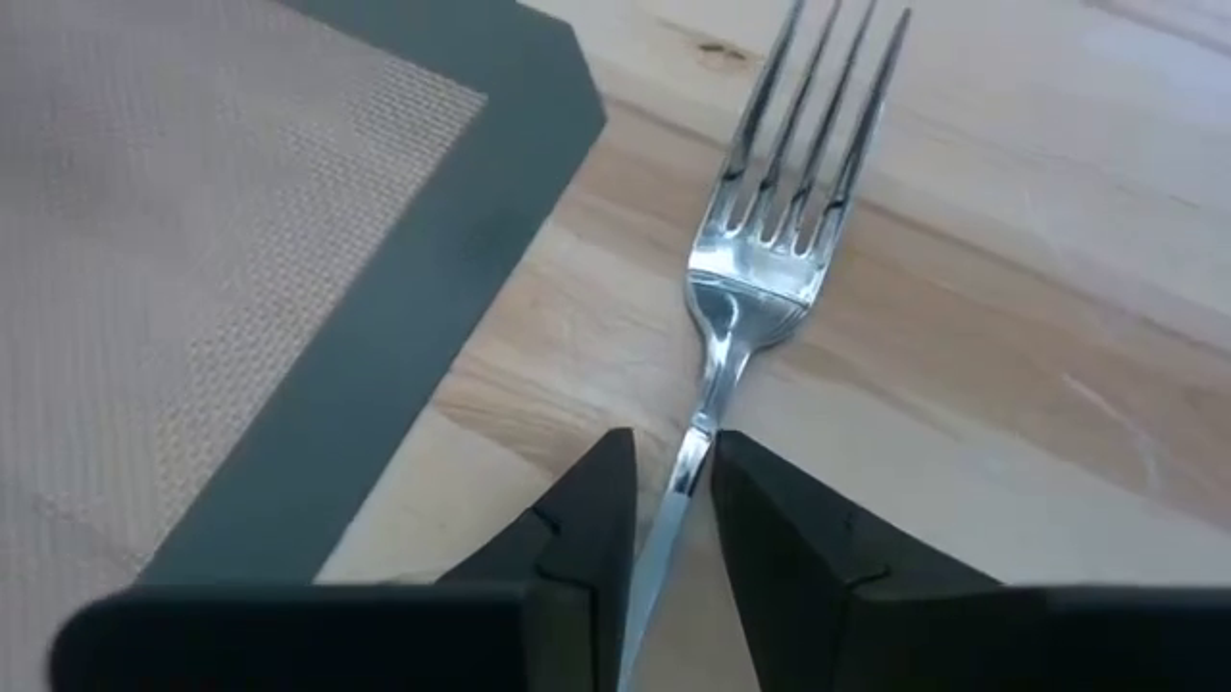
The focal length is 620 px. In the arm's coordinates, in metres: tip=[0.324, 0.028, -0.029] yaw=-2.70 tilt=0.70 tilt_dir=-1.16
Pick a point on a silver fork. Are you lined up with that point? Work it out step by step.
Silver fork: at (753, 264)
Going straight down, the gripper lands at: (678, 454)
Error right in the image ≈ 0.011 m
Error up in the image ≈ 0.027 m
Image right, in the arm's axes = (cos(yaw), sin(yaw)) = (cos(-2.70), sin(-2.70)) = (-0.904, -0.427)
Image up, in the arm's axes = (-sin(yaw), cos(yaw)) = (0.427, -0.904)
Move = error right × image right + error up × image up = 0.011 × (-0.904, -0.427) + 0.027 × (0.427, -0.904) = (0.002, -0.029) m
Goal = tip + move = (0.324, 0.028) + (0.002, -0.029) = (0.326, -0.001) m
Distance to move = √(0.002² + (-0.029)²) = 0.029 m
Lined up (within 0.02 m)? 0.029 ≥ 0.02, so no
